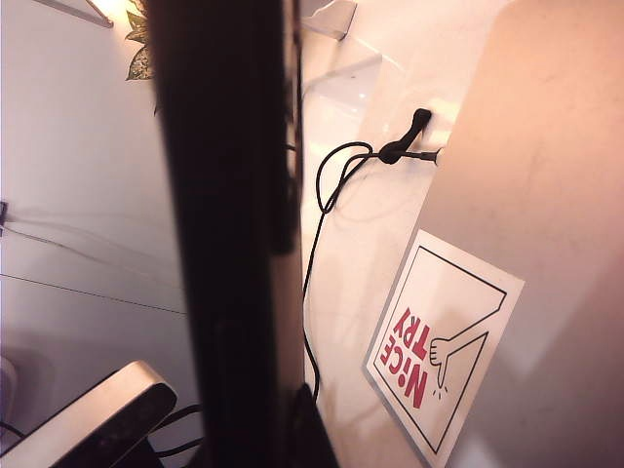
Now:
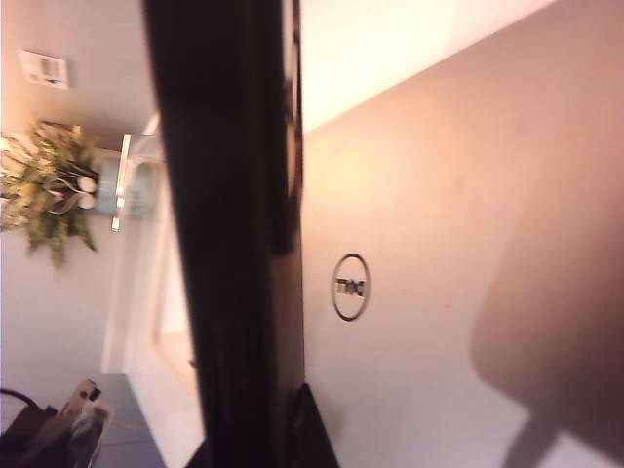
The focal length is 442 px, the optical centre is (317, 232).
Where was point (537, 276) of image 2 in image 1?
out of view
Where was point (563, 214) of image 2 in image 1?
out of view
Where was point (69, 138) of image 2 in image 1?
out of view
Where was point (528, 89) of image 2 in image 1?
out of view
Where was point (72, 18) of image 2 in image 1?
out of view
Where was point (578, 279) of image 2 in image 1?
out of view
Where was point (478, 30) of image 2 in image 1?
out of view
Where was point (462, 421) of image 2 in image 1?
out of view
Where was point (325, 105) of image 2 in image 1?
out of view
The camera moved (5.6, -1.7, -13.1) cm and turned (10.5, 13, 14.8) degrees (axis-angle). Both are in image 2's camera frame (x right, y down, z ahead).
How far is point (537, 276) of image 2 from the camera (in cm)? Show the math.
In image 1: out of view, so can't triangulate
Depth by eye ~ 15.7 cm
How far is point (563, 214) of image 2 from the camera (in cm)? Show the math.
In image 1: out of view, so can't triangulate
Depth by eye ~ 15.1 cm
